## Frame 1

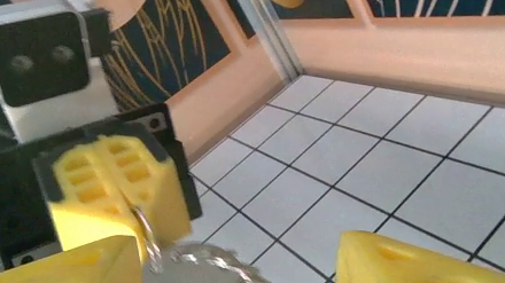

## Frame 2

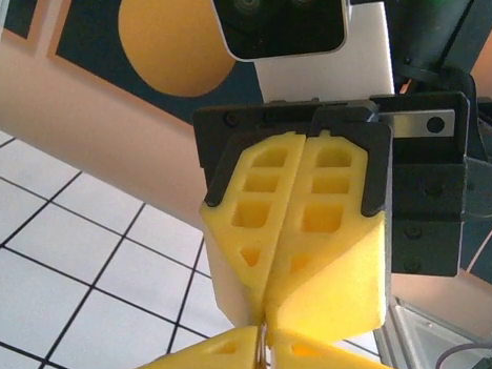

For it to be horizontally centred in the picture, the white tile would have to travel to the right.
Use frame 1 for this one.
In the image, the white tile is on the right.
